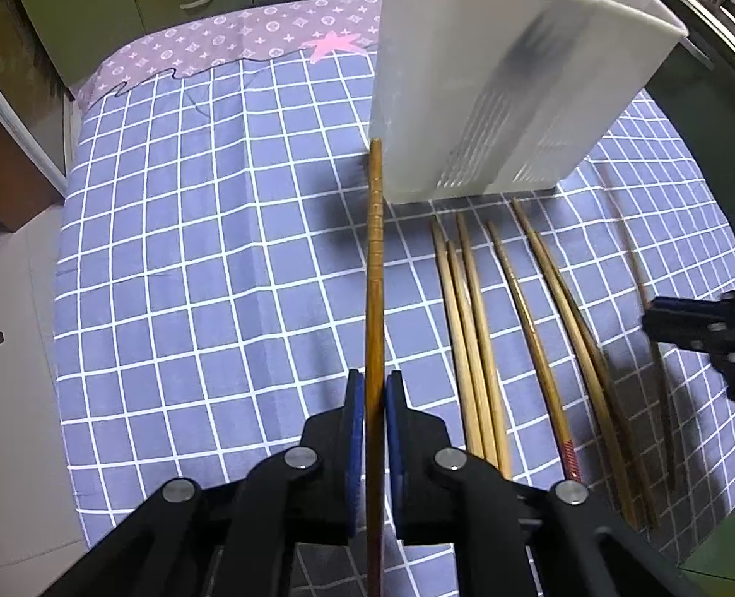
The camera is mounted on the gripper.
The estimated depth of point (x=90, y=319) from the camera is 192 mm.
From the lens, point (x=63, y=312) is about 192 mm away.
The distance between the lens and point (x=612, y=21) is 100 mm.
